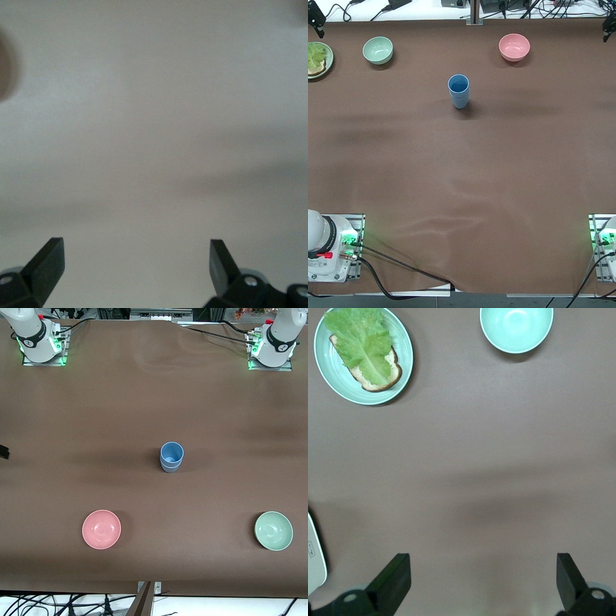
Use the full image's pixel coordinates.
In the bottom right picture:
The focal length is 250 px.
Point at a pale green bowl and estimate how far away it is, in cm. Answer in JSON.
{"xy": [516, 327], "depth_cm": 49.5}
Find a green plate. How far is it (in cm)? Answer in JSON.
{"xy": [403, 339], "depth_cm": 50.1}
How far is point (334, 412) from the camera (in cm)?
54.2
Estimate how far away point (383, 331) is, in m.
0.479
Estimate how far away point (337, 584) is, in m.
0.635
